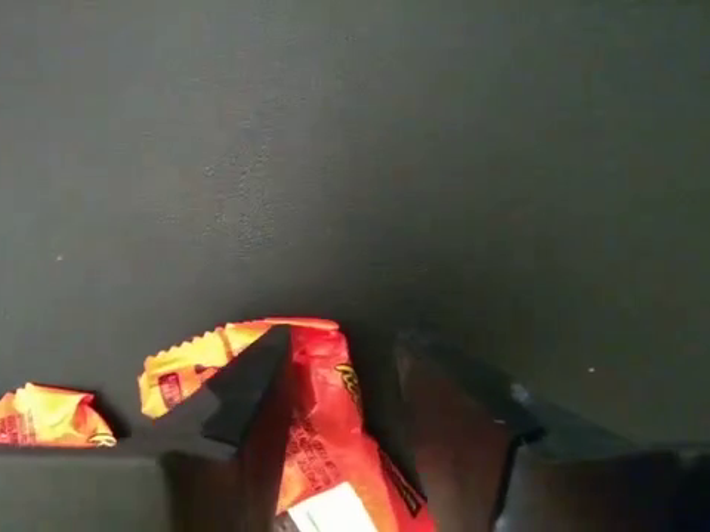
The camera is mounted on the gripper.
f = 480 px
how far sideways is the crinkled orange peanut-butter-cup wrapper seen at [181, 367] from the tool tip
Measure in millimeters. left by 37
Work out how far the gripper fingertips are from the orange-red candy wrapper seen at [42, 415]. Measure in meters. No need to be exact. 0.08
